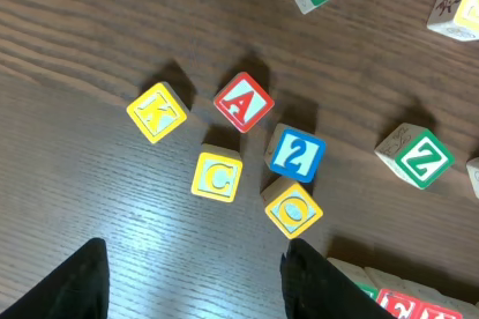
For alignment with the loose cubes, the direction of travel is right.
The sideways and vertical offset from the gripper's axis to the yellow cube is 174 mm right and 37 mm up.
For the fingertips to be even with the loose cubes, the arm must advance 156 mm.
